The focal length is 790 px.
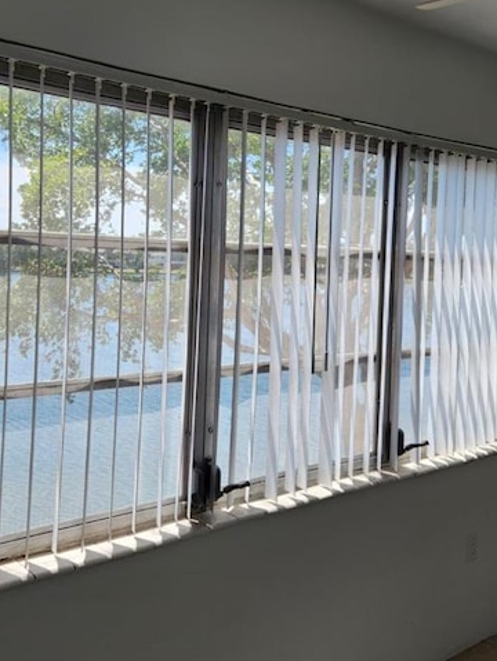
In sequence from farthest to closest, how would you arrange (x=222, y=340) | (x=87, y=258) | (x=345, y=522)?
(x=345, y=522) → (x=222, y=340) → (x=87, y=258)

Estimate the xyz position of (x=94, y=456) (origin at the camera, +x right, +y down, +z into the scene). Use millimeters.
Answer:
(-404, 327, 2103)

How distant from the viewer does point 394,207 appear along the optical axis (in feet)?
9.51

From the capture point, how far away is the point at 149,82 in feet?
6.85

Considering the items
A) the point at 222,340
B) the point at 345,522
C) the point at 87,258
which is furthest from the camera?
the point at 345,522

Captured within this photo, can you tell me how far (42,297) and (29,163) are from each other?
1.07 feet

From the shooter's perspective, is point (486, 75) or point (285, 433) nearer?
point (285, 433)

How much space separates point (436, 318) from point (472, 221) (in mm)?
454

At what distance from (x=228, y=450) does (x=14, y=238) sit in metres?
0.96

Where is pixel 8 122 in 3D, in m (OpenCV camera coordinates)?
(-0.57, -0.49, 1.84)

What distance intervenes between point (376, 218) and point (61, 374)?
1.35 m

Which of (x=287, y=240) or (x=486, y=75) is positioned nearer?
(x=287, y=240)

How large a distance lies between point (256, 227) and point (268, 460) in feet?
2.45

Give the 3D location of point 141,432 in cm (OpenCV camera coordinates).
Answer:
(-29, 28, 220)

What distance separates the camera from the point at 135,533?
2241mm

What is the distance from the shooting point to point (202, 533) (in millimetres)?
2347

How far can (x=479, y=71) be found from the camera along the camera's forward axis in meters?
3.19

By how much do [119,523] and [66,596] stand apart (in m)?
0.23

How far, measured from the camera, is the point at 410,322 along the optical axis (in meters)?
3.03

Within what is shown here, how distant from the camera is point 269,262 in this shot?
2480 mm

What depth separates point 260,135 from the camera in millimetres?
2416

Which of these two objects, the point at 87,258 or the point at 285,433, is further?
the point at 285,433

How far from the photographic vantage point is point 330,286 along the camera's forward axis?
2.66 metres
